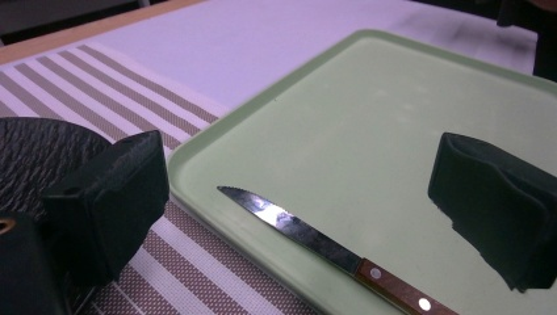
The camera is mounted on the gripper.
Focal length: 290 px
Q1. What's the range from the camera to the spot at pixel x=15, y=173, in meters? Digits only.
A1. 0.189

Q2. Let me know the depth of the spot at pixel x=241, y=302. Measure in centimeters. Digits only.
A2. 15.5

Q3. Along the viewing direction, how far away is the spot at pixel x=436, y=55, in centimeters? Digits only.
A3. 38.0

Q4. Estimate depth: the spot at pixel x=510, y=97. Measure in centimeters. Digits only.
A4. 31.8

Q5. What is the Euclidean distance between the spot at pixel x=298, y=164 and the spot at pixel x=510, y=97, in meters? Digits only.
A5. 0.273

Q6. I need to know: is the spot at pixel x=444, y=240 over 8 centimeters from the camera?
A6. yes

